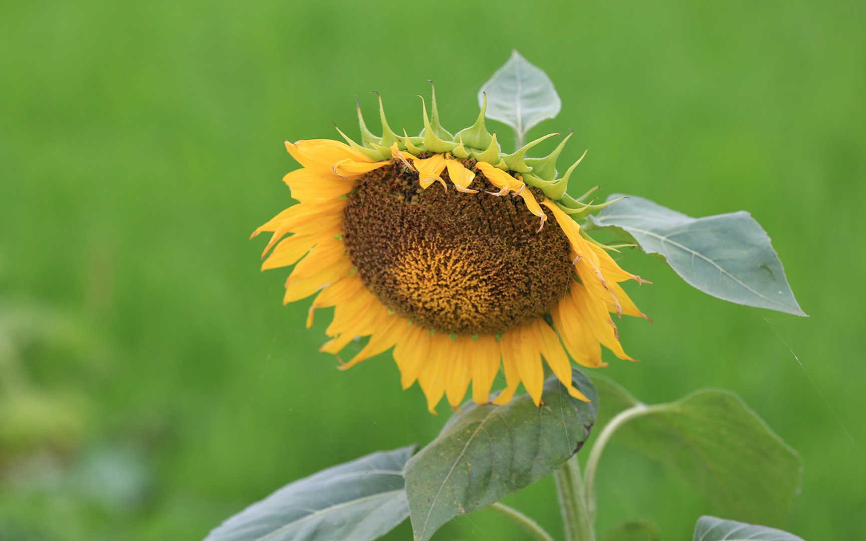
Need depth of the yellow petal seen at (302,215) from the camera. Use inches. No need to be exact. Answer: The camera is 24 in from the yellow petal seen at (302,215).
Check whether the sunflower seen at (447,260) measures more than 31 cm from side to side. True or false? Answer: false
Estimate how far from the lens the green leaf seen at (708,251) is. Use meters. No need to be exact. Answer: That's 0.58 m.
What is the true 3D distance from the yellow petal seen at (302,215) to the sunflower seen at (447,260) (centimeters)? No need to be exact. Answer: It comes to 7 cm.
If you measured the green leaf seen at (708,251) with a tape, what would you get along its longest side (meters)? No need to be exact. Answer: About 0.10 m, I think.
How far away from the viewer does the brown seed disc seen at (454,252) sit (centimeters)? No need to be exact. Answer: The camera is 59 cm from the brown seed disc seen at (454,252).
